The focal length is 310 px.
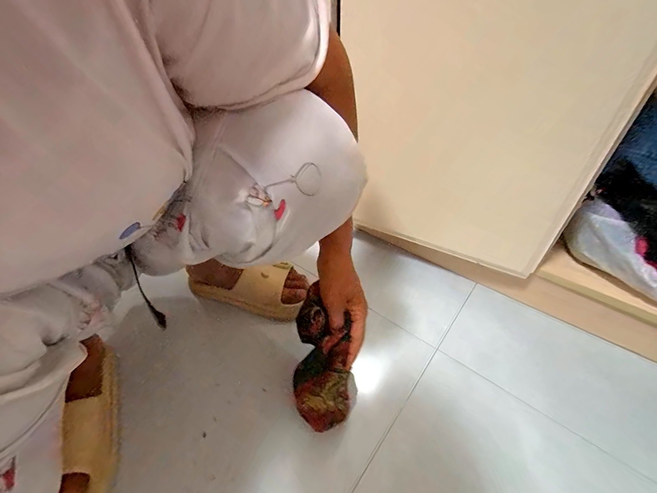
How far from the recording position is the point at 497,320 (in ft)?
2.04

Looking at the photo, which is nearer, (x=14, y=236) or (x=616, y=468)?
(x=14, y=236)

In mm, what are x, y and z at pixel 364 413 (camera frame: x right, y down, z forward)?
(55, 257, 479)

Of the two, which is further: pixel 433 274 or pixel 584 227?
pixel 433 274

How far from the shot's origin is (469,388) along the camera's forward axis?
49.7 cm

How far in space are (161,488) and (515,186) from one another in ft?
2.06

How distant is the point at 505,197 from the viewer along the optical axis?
0.48m

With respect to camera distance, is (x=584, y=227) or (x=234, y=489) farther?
(x=584, y=227)

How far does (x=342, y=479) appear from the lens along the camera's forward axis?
0.41m

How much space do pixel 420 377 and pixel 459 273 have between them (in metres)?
0.25

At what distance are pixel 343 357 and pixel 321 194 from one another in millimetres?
251

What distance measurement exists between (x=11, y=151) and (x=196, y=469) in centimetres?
43.0

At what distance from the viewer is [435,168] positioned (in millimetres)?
538

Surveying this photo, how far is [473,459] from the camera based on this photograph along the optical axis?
0.44m

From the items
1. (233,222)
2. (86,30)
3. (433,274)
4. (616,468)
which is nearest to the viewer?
(86,30)

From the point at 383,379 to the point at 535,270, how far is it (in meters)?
0.33

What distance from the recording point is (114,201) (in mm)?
205

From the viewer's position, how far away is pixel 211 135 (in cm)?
23.4

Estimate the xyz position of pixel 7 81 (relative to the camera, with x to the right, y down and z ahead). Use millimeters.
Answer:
(-142, -73, 138)

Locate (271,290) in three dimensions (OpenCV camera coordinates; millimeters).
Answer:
(-105, 82, 579)

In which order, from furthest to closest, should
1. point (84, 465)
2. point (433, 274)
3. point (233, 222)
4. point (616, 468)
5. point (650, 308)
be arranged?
point (433, 274), point (650, 308), point (616, 468), point (84, 465), point (233, 222)

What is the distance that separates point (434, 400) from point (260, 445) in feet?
0.88

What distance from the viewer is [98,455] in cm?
39.1
